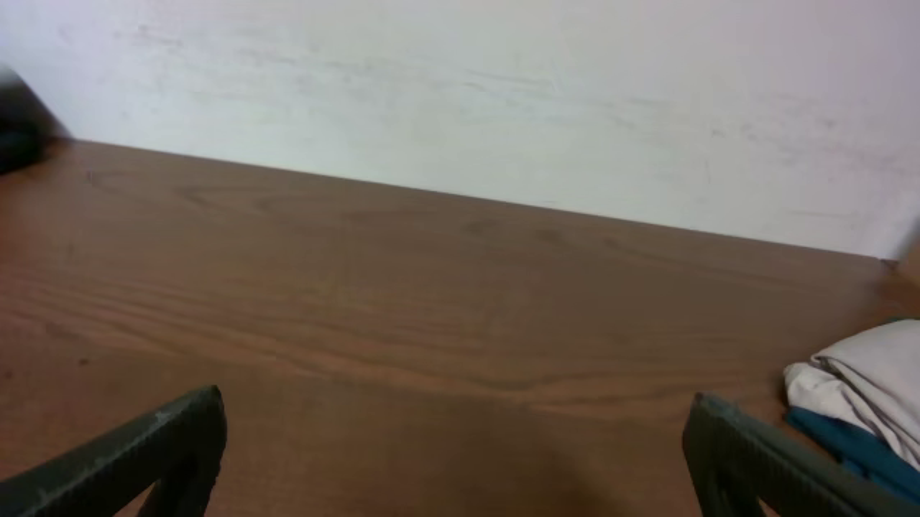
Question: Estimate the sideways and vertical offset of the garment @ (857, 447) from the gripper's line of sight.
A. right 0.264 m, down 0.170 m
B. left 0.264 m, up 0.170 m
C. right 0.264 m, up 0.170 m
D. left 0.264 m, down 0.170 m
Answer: A. right 0.264 m, down 0.170 m

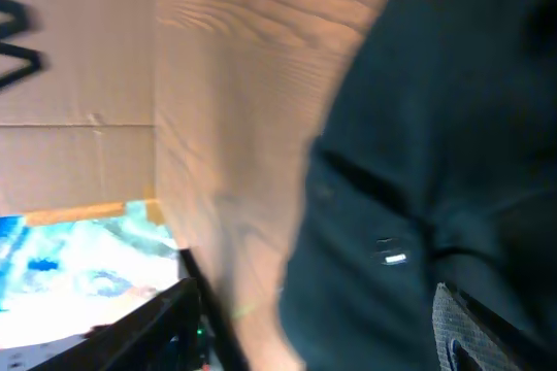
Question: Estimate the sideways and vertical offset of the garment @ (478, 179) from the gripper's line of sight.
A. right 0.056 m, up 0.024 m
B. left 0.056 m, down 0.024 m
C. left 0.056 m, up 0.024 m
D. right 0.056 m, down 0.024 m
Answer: A. right 0.056 m, up 0.024 m

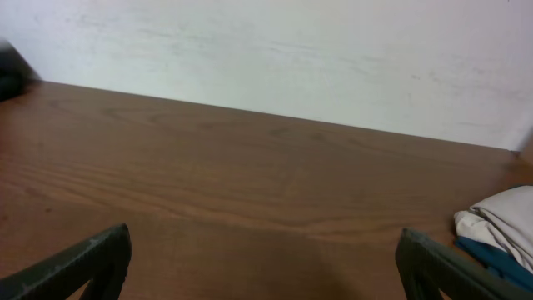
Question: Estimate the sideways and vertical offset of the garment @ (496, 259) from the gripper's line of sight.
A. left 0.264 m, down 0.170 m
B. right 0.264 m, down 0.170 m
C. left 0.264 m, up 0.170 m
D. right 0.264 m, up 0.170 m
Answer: B. right 0.264 m, down 0.170 m

